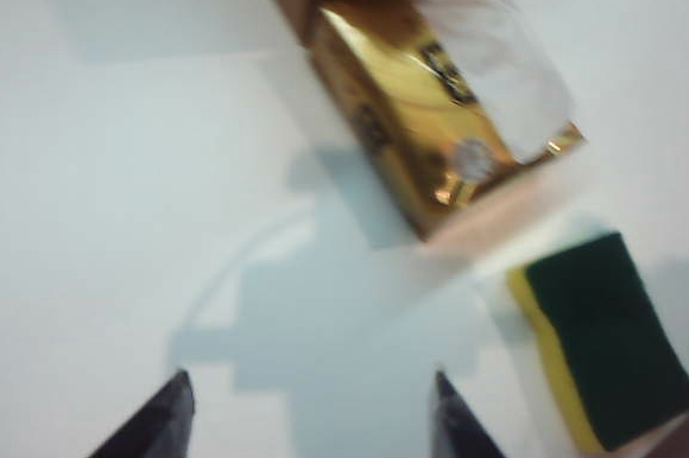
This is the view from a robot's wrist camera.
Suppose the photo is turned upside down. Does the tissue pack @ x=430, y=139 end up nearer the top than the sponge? No.
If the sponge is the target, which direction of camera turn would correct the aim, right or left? Right.
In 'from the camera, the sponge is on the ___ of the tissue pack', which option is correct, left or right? Right.
